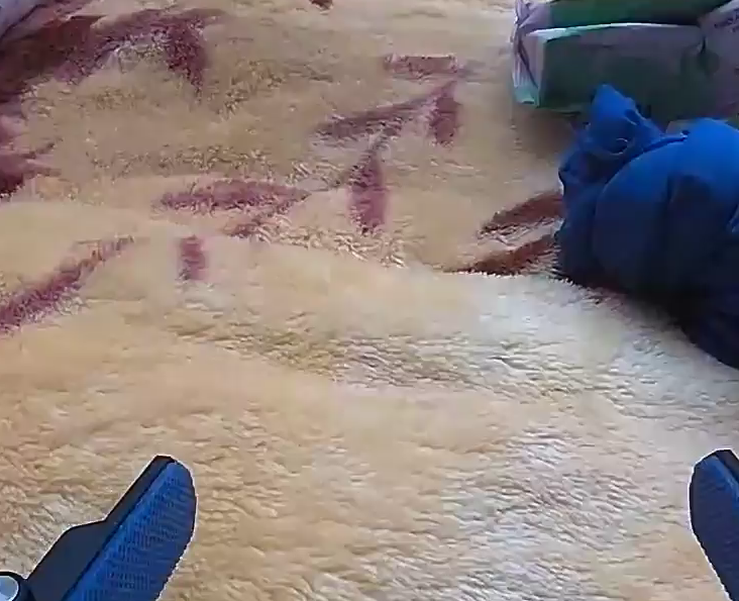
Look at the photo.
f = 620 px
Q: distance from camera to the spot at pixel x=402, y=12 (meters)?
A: The camera is 0.346 meters from the spot at pixel x=402, y=12.
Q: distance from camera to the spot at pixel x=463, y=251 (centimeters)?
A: Maybe 23.3 centimeters.
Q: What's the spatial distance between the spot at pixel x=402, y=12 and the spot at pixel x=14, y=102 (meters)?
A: The distance is about 0.233 meters.
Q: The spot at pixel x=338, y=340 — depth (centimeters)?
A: 18.0 centimeters or so.
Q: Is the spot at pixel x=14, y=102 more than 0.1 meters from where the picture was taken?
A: Yes.
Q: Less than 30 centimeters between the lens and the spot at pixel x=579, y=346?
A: Yes.
